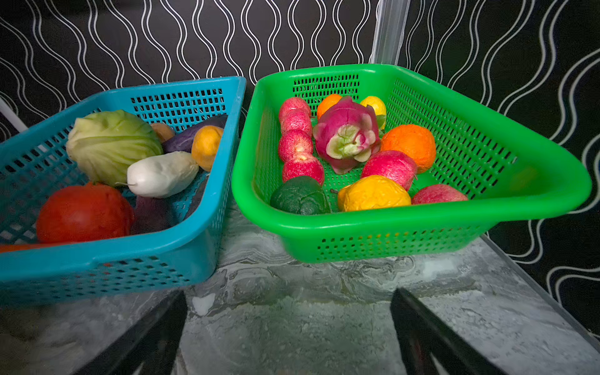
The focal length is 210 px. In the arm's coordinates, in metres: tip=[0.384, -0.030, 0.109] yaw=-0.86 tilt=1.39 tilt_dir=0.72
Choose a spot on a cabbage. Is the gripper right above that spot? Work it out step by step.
Cabbage: at (113, 139)
Spot straight below the gripper: (296, 370)
Offset right in the image ≈ -0.215 m
Offset up in the image ≈ 0.193 m
Image right, in the arm's axes = (cos(yaw), sin(yaw)) = (cos(-0.86), sin(-0.86)) = (0.652, -0.758)
Image up, in the arm's axes = (-sin(yaw), cos(yaw)) = (0.758, 0.652)
Move = offset right × image right + offset up × image up = -0.215 × (0.652, -0.758) + 0.193 × (0.758, 0.652) = (0.006, 0.289) m
New position = tip + move = (0.384, -0.030) + (0.006, 0.289) = (0.390, 0.259) m
Distance to move = √(0.006² + 0.289²) = 0.289 m
Lined up (within 0.02 m)? 0.289 ≥ 0.02, so no
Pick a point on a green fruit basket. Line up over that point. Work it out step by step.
Green fruit basket: at (522, 178)
Spot straight below the gripper: (296, 370)
Offset right in the image ≈ 0.201 m
Offset up in the image ≈ 0.097 m
Image right, in the arm's axes = (cos(yaw), sin(yaw)) = (cos(-0.86), sin(-0.86)) = (0.652, -0.758)
Image up, in the arm's axes = (-sin(yaw), cos(yaw)) = (0.758, 0.652)
Move = offset right × image right + offset up × image up = 0.201 × (0.652, -0.758) + 0.097 × (0.758, 0.652) = (0.205, -0.089) m
New position = tip + move = (0.384, -0.030) + (0.205, -0.089) = (0.589, -0.119) m
Distance to move = √(0.205² + (-0.089)²) = 0.223 m
Lined up to begin with (within 0.02 m)? 0.223 ≥ 0.02, so no
